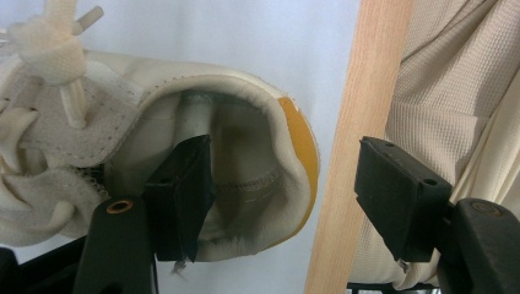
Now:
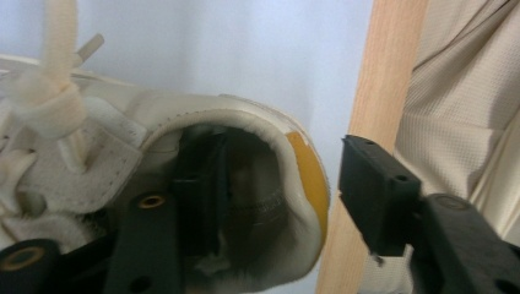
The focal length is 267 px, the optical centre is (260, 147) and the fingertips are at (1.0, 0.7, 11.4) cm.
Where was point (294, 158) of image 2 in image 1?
[285, 120]
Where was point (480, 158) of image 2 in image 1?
[467, 145]
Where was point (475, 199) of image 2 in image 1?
[462, 185]
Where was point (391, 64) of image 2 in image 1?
[382, 49]
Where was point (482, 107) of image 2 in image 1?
[469, 95]
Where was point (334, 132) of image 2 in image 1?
[327, 116]
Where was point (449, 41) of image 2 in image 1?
[438, 31]
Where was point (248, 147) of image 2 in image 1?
[241, 122]
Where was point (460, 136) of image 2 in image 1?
[448, 124]
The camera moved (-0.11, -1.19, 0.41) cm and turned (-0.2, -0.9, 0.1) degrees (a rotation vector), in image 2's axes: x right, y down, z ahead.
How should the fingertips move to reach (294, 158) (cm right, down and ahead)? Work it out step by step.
Match in image 1: (285, 120)
Lens distortion: small
Corrected for the turn = (285, 120) rotated by (0.2, 0.9, -0.1) degrees = (289, 119)
Parallax in y = 119 − 158 = -39 px
Pixels from centre = 119 − 147 = -28 px
Depth = (focal length × move down − pixels from centre × move ahead) ÷ parallax = (267 × (-1.19) − (-28) × 0.41) ÷ (-39) = (-317.73 − (-11.48)) ÷ (-39) = -306.25 ÷ (-39) = 7.9 cm
Right of the camera = (x − centre x) × depth ÷ focal length = (294 − 260) × 7.9 ÷ 267 = 1.0 cm
Down from the camera = (y − centre y) × depth ÷ focal length = (158 − 147) × 7.9 ÷ 267 = 0.3 cm
From the fingertips = (right, down, depth) − fingertips = (1.0, 0.3, 7.9) − (1.0, 0.7, 11.4) = (0.0, -0.4, -3.5) cm
Between the fingers? maybe
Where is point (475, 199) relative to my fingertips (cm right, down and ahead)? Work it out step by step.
Match in image 1: (462, 185)
Lens distortion: small
Corrected for the turn = (462, 185) rotated by (0.2, 0.9, -0.1) degrees = (469, 184)
Parallax in y = 184 − 199 = -15 px
Pixels from centre = 184 − 147 = 37 px
Depth = (focal length × move down − pixels from centre × move ahead) ÷ parallax = (267 × (-1.19) − 37 × 0.41) ÷ (-15) = (-317.73 − 15.17) ÷ (-15) = -332.9 ÷ (-15) = 22.2 cm
Right of the camera ≈ 18.1 cm
Down from the camera ≈ 4.4 cm
From the fingertips = (right, down, depth) − fingertips = (18.1, 4.4, 22.2) − (1.0, 0.7, 11.4) = (17.1, 3.7, 10.8) cm
Between the fingers? no
